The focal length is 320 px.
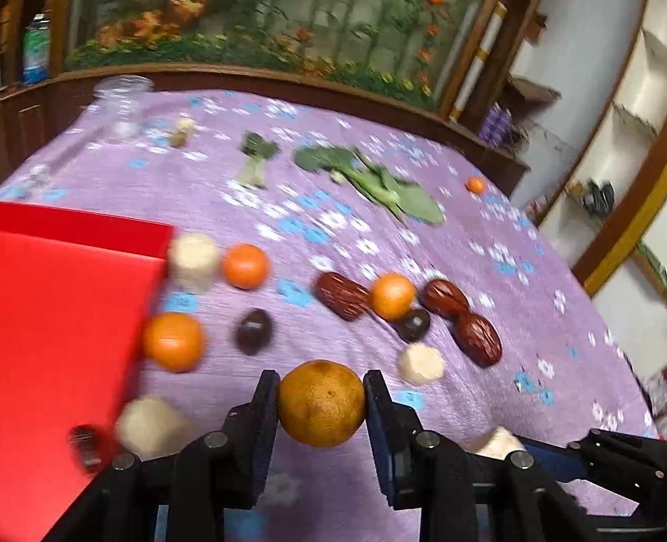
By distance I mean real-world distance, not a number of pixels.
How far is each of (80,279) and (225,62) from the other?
1242mm

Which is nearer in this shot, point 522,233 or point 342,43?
point 522,233

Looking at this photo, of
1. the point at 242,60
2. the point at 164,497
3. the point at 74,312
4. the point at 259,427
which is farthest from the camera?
the point at 242,60

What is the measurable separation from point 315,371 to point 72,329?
0.527 ft

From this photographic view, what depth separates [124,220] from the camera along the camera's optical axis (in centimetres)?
18.5

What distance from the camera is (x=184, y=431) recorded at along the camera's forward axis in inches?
4.61

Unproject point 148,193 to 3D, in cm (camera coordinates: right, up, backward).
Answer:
(-18.3, 8.1, -27.0)

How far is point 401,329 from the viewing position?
22.0 centimetres

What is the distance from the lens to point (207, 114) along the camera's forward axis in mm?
476

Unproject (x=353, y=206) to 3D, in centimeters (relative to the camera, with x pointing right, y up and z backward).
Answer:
(2.2, 7.4, -35.5)

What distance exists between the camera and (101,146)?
0.319 meters

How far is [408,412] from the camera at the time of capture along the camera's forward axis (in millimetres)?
92

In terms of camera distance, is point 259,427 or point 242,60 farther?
point 242,60

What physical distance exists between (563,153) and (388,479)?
6.191 feet

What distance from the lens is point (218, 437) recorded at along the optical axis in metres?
0.075

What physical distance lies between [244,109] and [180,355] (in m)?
0.541

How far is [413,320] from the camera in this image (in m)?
0.218

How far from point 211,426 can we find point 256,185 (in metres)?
0.256

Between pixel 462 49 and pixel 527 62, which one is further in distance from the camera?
pixel 527 62

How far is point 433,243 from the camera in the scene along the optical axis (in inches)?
13.95

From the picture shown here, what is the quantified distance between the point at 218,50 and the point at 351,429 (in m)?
1.393

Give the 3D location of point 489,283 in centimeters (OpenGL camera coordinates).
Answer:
(18.2, -1.1, -33.7)

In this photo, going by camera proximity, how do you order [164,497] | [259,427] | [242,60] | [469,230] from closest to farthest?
[164,497]
[259,427]
[469,230]
[242,60]
